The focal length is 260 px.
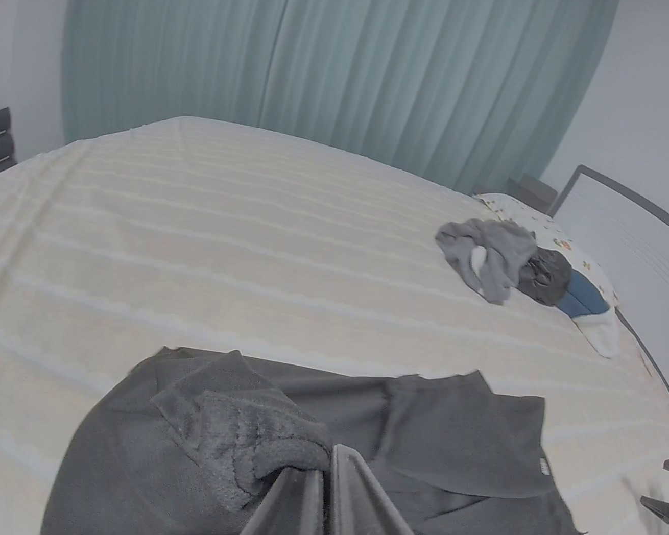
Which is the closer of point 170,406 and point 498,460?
point 170,406

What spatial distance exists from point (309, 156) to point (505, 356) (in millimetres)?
813

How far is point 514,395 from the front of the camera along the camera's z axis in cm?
26.5

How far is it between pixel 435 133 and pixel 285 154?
3.294ft

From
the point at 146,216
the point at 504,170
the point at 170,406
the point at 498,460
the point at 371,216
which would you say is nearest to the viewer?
the point at 170,406

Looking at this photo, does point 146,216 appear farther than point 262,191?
No

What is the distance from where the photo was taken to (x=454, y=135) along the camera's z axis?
1.39 metres

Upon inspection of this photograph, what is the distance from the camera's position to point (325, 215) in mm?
499

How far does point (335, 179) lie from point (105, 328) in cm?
64.7

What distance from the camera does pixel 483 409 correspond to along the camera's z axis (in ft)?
0.72

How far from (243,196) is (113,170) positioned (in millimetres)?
313

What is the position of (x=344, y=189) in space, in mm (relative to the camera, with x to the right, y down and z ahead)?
(25, -201, 678)

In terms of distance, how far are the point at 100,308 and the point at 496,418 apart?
0.41 metres

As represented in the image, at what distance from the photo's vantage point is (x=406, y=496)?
13.9 cm

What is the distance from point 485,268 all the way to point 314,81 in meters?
1.37

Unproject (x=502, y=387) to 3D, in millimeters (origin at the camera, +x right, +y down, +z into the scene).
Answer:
(209, 138, 271)

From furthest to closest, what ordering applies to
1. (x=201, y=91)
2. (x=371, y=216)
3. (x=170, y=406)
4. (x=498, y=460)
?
(x=201, y=91), (x=371, y=216), (x=498, y=460), (x=170, y=406)

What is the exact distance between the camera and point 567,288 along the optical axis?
51.6cm

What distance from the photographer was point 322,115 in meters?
1.40

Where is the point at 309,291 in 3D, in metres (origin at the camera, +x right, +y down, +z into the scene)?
(-0.029, 0.028, 0.311)

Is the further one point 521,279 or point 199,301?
point 521,279

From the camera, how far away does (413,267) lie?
0.43 metres

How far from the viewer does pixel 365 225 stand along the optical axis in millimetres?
516
